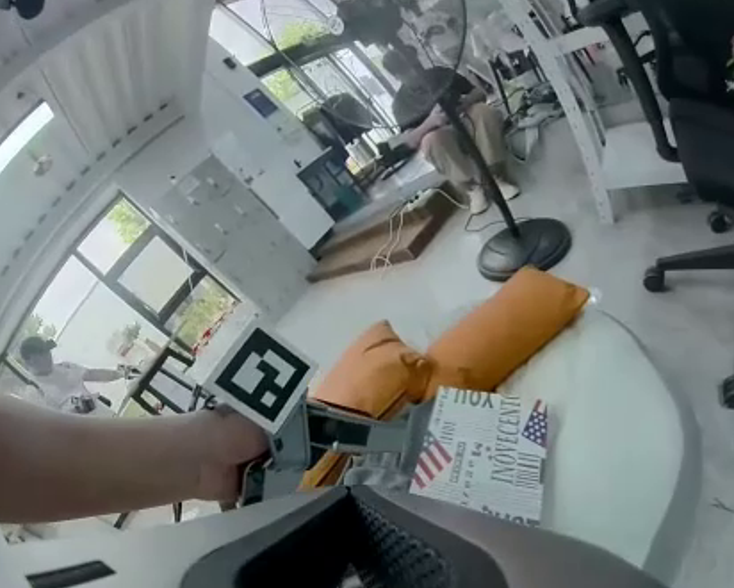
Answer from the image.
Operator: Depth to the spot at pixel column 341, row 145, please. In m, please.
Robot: 3.956 m
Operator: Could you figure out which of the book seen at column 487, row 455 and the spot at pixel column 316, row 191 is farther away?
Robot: The spot at pixel column 316, row 191
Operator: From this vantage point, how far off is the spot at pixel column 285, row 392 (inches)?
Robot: 7.0 in
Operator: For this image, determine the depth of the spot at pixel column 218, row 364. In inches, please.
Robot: 6.4 in
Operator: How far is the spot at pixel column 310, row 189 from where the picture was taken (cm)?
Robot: 355.4 cm
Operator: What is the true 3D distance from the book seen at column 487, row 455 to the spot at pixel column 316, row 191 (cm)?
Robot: 380.6 cm
